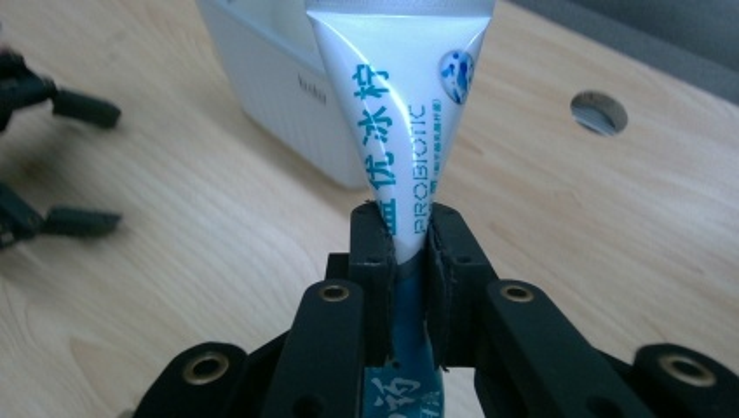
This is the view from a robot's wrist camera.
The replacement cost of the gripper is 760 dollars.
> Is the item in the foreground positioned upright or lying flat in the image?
Upright
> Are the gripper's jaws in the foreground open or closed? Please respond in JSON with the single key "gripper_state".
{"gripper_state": "closed"}
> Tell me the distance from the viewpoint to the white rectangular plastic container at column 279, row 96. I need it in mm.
240 millimetres
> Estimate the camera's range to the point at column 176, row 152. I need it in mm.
296 millimetres
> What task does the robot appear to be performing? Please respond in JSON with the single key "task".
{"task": "grasping and holding a tube"}
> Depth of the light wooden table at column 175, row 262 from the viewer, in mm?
257 millimetres
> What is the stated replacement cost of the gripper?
760 dollars
